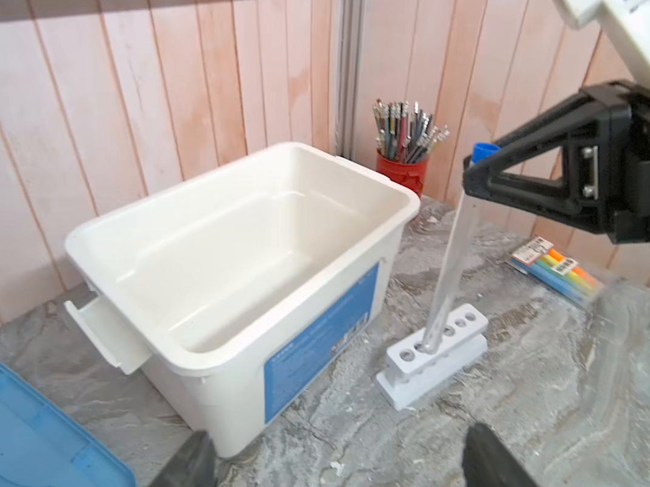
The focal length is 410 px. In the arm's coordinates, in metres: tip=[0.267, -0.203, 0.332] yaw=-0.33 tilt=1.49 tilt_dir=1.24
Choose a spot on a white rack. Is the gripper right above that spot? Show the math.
White rack: pixel (436, 353)
Going straight down, the gripper lands: below the picture
Offset right in the picture ≈ 0.117 m
Offset up in the picture ≈ 0.264 m
Picture right, in the arm's axes = (cos(yaw), sin(yaw)) = (cos(-0.33), sin(-0.33)) = (0.946, -0.324)
Picture up, in the arm's axes = (-sin(yaw), cos(yaw)) = (0.324, 0.946)
Move = offset right · picture right + offset up · picture up = 0.117 · (0.946, -0.324) + 0.264 · (0.324, 0.946) = (0.196, 0.212) m
New position = tip + move = (0.267, -0.203) + (0.196, 0.212) = (0.463, 0.009) m
Distance to move = √(0.196² + 0.212²) = 0.289 m
Lined up (within 0.02 m)? 0.289 ≥ 0.02, so no
